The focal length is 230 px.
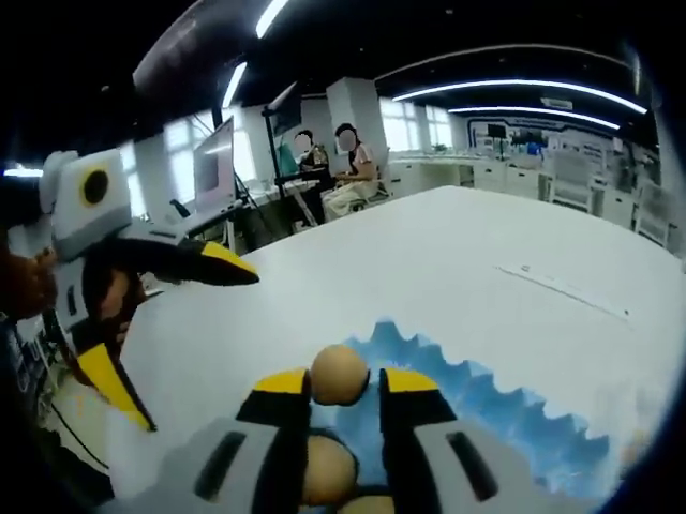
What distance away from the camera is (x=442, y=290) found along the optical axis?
262mm

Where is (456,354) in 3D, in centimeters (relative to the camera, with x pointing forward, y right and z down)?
(17.3, 9.9, 8.0)

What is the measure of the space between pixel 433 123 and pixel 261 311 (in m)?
6.536

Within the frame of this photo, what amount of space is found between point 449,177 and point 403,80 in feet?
8.594

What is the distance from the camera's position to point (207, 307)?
0.311m

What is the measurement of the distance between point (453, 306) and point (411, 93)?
5.731m

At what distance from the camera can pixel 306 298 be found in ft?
0.977

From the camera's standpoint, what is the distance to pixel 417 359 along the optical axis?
6.08 inches

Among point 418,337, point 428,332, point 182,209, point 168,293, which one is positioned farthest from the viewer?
point 182,209

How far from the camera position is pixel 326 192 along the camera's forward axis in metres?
2.309

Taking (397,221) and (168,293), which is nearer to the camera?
(168,293)

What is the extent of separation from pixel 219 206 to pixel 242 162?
387.2 cm

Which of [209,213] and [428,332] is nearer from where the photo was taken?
[428,332]

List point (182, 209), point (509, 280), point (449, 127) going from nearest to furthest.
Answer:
point (509, 280) < point (182, 209) < point (449, 127)

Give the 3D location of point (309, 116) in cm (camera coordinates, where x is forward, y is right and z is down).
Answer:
(396.1, -76.3, -314.8)

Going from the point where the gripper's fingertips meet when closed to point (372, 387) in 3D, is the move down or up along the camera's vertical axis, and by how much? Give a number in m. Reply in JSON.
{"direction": "down", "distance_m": 0.027}

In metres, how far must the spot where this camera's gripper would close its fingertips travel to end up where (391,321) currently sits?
0.067

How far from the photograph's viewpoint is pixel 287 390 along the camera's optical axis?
0.079 metres

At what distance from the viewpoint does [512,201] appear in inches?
22.74

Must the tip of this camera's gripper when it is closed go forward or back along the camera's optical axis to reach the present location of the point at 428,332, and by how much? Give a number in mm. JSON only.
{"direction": "forward", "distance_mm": 78}

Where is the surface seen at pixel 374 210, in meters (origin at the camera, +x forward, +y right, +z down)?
(0.651, 0.086, -0.163)

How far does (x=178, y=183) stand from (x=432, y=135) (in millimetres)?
5994

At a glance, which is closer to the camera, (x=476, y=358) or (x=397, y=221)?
(x=476, y=358)

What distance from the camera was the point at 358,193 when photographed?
2.037 m

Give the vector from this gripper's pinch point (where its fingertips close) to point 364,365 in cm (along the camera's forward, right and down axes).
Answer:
(1.1, 0.2, 1.1)

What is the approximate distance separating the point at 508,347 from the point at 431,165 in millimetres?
3112

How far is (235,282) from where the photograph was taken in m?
0.153
